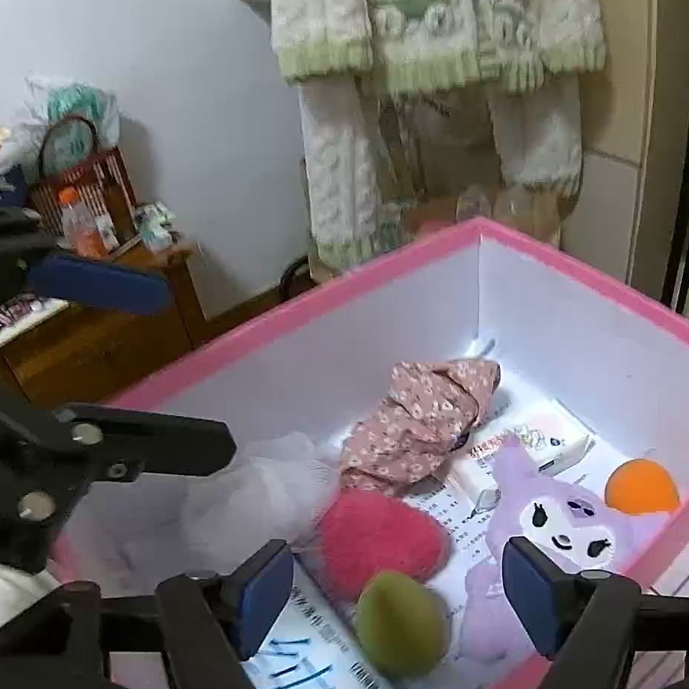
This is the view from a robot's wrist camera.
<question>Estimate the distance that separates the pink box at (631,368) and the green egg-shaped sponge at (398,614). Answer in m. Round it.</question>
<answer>0.17 m</answer>
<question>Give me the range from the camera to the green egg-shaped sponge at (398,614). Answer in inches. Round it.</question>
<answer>9 in</answer>
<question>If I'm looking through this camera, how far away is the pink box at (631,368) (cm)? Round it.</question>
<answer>28 cm</answer>
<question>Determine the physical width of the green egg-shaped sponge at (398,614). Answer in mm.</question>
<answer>40 mm</answer>
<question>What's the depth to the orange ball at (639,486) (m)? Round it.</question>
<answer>0.26 m</answer>
